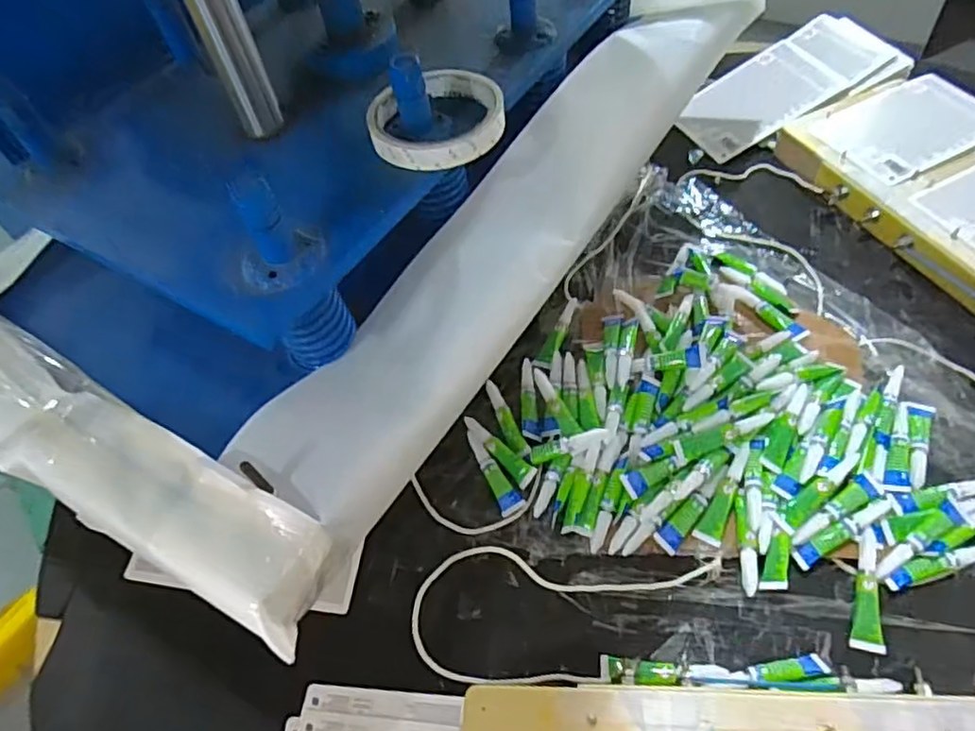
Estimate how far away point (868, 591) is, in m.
0.441
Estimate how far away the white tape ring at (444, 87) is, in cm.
42.8
